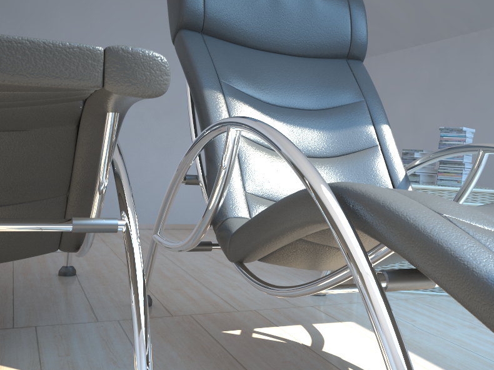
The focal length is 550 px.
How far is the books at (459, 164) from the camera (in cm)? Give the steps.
Endpoints: (456, 126), (452, 187)
True size ≈ 30.2 cm
Size in the image = sqrt((456 - 452)^2 + (187 - 126)^2) = 61 px
Depth = focal length * true size / size in the image = 550 * 30.2 / 61 = 272.3 cm
